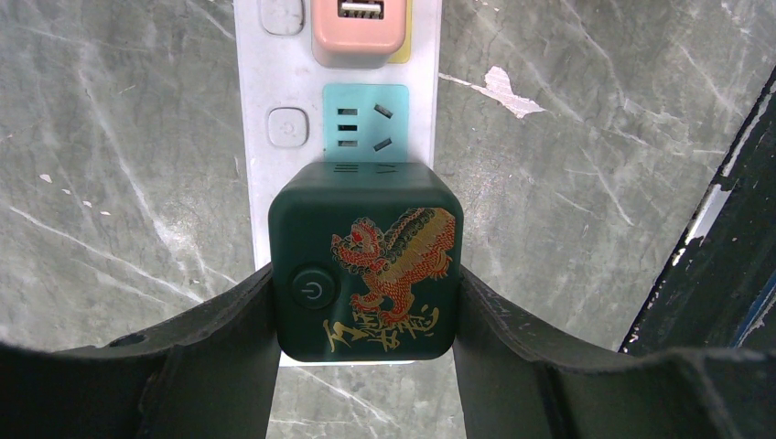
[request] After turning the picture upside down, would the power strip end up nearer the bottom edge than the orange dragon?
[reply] yes
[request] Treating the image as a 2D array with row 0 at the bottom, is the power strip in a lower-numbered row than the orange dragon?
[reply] no
